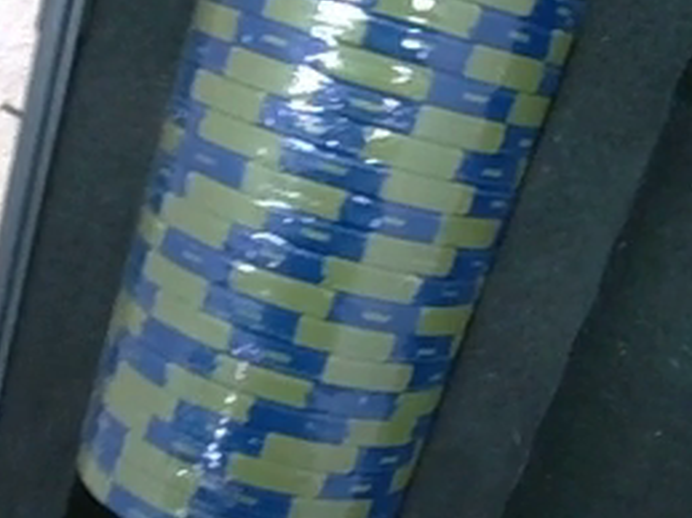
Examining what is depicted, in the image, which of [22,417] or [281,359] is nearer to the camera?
[281,359]

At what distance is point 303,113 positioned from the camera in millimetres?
115

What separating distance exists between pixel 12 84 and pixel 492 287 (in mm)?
99

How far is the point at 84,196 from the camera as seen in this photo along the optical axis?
0.453 feet

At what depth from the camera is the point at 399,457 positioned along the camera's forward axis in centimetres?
13.0

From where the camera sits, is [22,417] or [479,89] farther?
[22,417]

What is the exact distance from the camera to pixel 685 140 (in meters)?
0.146

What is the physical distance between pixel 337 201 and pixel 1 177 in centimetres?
9.8

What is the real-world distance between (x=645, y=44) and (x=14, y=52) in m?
0.108

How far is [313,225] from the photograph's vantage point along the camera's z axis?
11.7cm

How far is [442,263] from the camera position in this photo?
122mm

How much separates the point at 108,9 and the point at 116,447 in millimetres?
50

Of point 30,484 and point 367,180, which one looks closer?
point 367,180

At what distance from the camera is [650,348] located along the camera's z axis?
0.149 m

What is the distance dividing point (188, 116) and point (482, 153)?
0.100 feet

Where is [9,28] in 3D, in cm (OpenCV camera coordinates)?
(-5.6, -3.8, 19.0)

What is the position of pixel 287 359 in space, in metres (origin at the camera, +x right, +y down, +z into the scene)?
(-0.006, 0.010, 0.120)

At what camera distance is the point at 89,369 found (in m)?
0.141

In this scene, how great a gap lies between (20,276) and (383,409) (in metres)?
0.049

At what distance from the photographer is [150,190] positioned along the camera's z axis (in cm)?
12.9

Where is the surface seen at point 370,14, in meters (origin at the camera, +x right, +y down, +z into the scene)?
(0.002, -0.023, 0.112)
